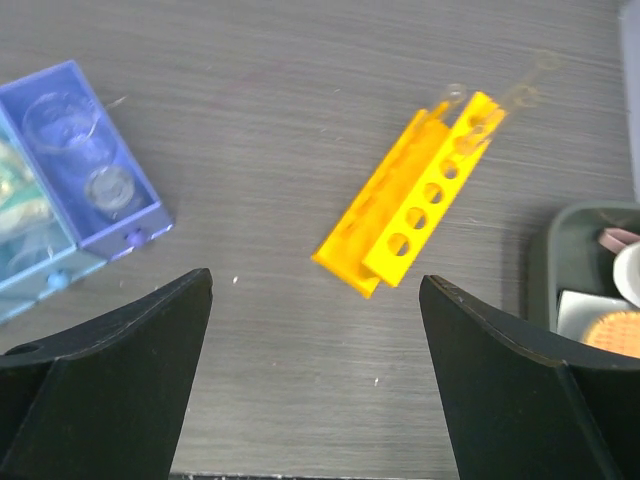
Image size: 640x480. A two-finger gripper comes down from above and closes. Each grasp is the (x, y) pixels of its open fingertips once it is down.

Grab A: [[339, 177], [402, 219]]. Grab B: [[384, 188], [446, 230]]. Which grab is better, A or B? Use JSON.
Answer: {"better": "B", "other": "finger_hits_object"}

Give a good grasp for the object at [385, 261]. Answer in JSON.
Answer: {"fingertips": [[404, 173], [451, 207]]}

